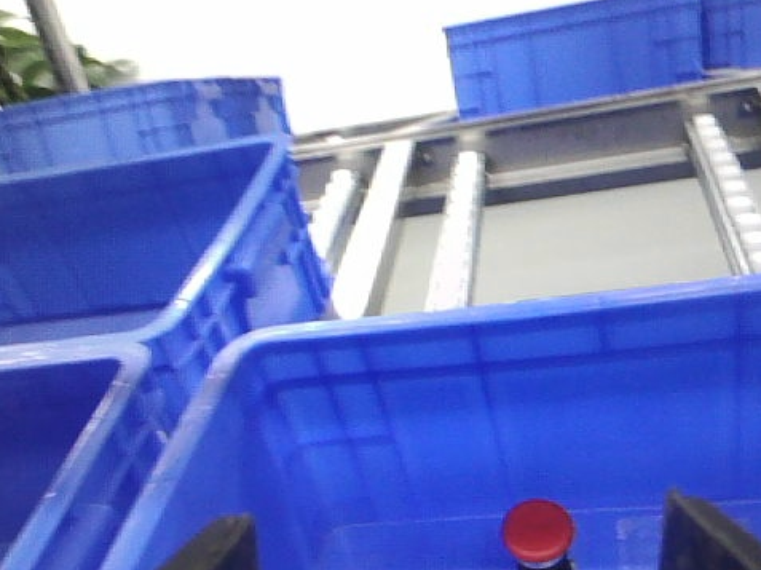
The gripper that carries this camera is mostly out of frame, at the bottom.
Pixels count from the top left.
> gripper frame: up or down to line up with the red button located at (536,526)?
Move the gripper down.
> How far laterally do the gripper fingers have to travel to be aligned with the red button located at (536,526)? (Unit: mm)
45mm right, roughly.
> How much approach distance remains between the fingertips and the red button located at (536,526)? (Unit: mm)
Roughly 259mm ahead of the tips.
